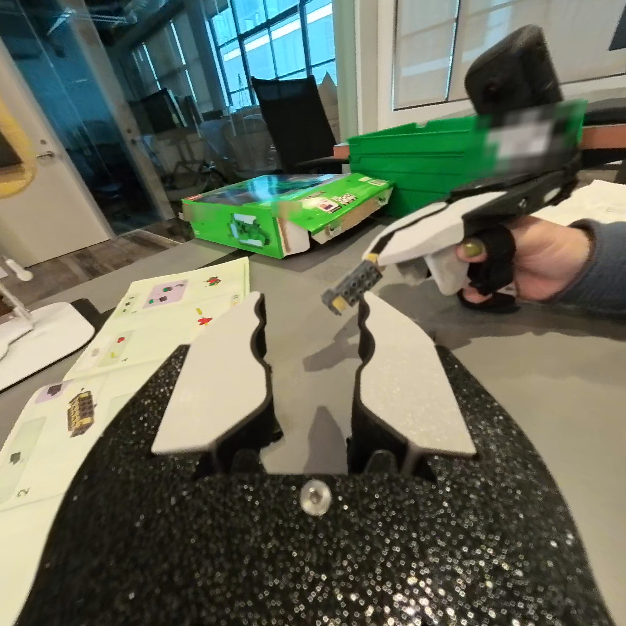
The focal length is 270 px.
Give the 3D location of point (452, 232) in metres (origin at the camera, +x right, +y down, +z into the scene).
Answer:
(0.089, -0.051, 0.170)

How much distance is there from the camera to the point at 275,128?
1.17 m

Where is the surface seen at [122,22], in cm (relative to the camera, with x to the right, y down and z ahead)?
(-267.4, -406.9, 371.3)

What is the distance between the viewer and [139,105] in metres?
4.00

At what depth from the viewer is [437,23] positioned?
3010 millimetres

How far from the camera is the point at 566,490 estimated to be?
0.444 feet

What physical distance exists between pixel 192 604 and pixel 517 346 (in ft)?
0.83

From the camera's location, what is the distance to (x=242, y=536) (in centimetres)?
4.5

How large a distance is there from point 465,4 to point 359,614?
4585 mm

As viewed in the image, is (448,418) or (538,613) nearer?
(538,613)

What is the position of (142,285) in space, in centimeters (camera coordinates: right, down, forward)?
(-25.5, -4.1, 39.4)

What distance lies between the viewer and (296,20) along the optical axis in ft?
12.53

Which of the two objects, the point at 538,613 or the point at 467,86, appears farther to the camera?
the point at 467,86

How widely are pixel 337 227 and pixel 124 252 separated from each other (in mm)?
3083

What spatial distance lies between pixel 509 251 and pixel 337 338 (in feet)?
0.48

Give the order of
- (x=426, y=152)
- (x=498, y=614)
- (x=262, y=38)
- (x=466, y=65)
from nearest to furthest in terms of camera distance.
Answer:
(x=498, y=614) < (x=426, y=152) < (x=466, y=65) < (x=262, y=38)

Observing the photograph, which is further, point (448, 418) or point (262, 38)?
point (262, 38)

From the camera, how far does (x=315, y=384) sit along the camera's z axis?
211 mm

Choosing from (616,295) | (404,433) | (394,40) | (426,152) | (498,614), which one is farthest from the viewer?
(394,40)

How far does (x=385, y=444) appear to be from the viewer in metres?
0.07

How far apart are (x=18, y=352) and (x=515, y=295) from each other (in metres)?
0.52

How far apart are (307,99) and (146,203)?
9.735 feet

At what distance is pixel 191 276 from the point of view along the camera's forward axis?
399mm
